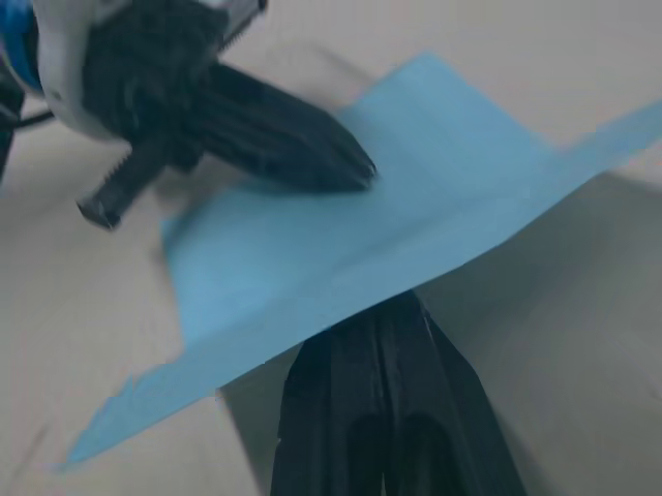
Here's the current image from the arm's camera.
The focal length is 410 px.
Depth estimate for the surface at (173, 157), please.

0.161 m

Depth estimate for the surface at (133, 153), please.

0.146 m

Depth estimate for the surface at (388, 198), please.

0.146 m

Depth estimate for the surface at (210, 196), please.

0.175 m

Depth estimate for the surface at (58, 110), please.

0.138 m

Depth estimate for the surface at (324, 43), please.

0.243 m

